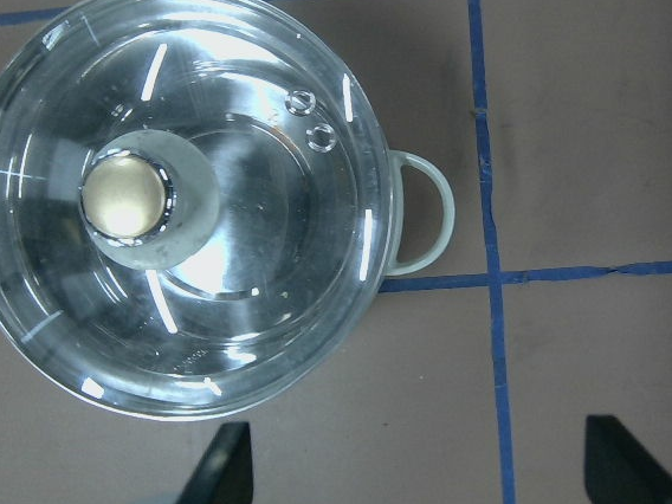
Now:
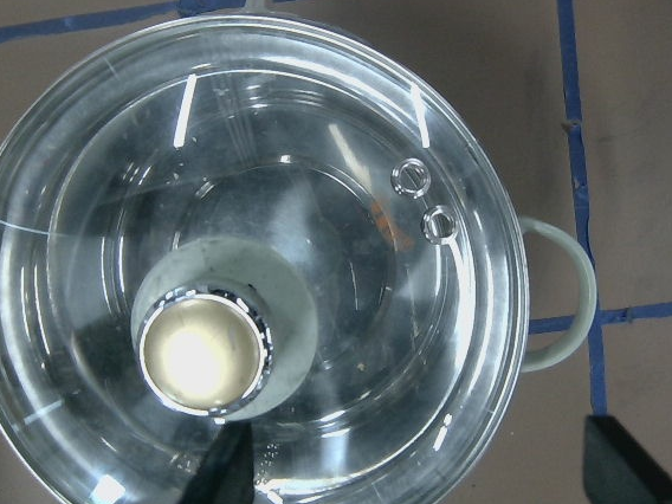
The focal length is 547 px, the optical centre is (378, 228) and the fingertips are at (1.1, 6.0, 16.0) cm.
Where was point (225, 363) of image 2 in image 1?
[138, 203]
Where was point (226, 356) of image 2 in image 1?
[140, 197]
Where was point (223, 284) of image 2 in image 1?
[145, 150]
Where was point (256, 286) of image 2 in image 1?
[174, 165]
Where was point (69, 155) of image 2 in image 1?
[61, 79]
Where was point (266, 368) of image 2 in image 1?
[167, 212]
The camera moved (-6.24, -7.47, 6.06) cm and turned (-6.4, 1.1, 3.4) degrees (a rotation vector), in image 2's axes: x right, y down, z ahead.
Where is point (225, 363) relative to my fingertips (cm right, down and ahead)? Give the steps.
Match in image 1: (138, 203)
Lens distortion: small
With the camera's turn undone = (138, 203) rotated by (6.4, -1.1, -3.4) degrees = (120, 156)
Parallax in y = 156 - 363 = -207 px
Pixels from centre = 156 - 228 = -72 px
Depth = (focal length × move down - pixels from centre × move ahead) / parallax = (547 × (-7.47) - (-72) × 6.06) / (-207) = (-4086.09 - (-436.32)) / (-207) = -3649.77 / (-207) = 17.6 cm
Right of the camera = (x - centre x) × depth / focal length = (225 - 378) × 17.6 / 547 = -4.9 cm
Down from the camera = (y - centre y) × depth / focal length = (363 - 228) × 17.6 / 547 = 4.3 cm
From the fingertips = (right, down, depth) - fingertips = (-4.9, 4.3, 17.6) - (1.1, 6.0, 16.0) = (-6.0, -1.7, 1.6) cm
Is that point where the fingertips would close? no
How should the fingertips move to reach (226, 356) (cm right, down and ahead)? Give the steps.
Match in image 1: (140, 197)
Lens distortion: small
With the camera's turn undone = (140, 197) rotated by (6.4, -1.1, -3.4) degrees = (121, 149)
Parallax in y = 149 - 356 = -207 px
Pixels from centre = 149 - 228 = -79 px
Depth = (focal length × move down - pixels from centre × move ahead) / parallax = (547 × (-7.47) - (-79) × 6.06) / (-207) = (-4086.09 - (-478.74)) / (-207) = -3607.35 / (-207) = 17.4 cm
Right of the camera = (x - centre x) × depth / focal length = (226 - 378) × 17.4 / 547 = -4.8 cm
Down from the camera = (y - centre y) × depth / focal length = (356 - 228) × 17.4 / 547 = 4.1 cm
From the fingertips = (right, down, depth) - fingertips = (-4.8, 4.1, 17.4) - (1.1, 6.0, 16.0) = (-5.9, -1.9, 1.4) cm
Is that point where the fingertips would close? no
